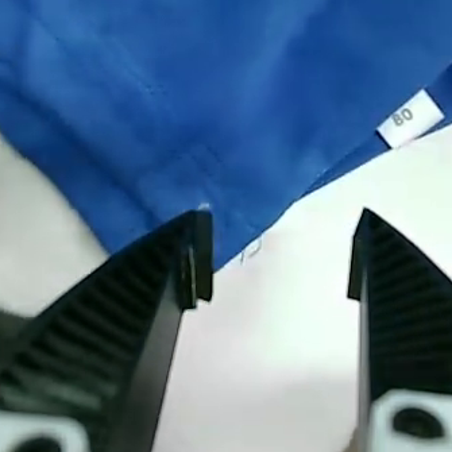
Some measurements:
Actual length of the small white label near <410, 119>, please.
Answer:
0.6 inches.
